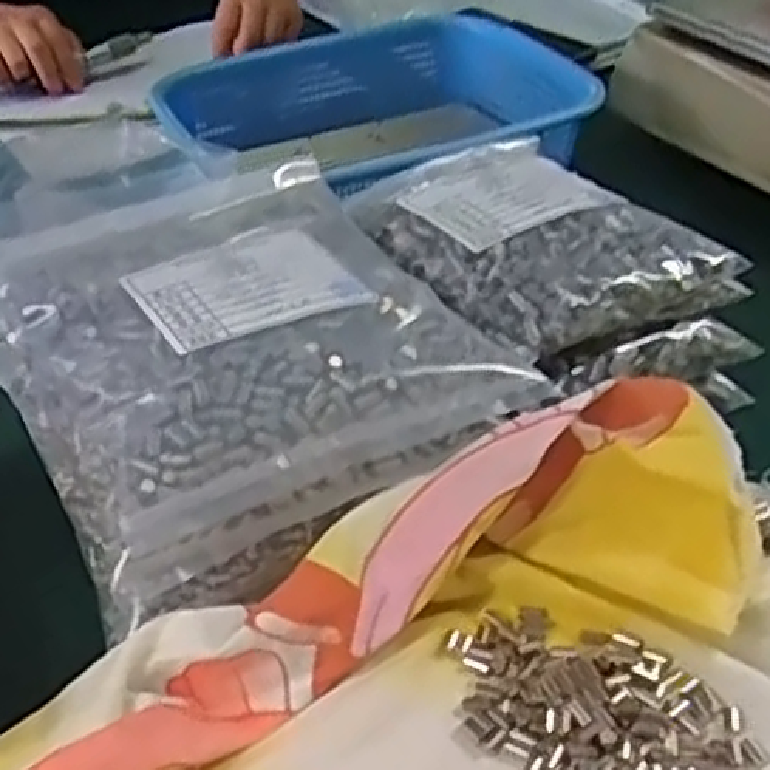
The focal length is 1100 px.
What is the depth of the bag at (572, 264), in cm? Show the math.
Edges: (344, 202), (749, 296)
Real size ≈ 21.5 cm
Size in the image = √((749 - 344)² + (296 - 202)²) = 416 px
Distance from the camera = focal length × real size / size in the image = 1100 × 21.5 / 416 = 56.9 cm
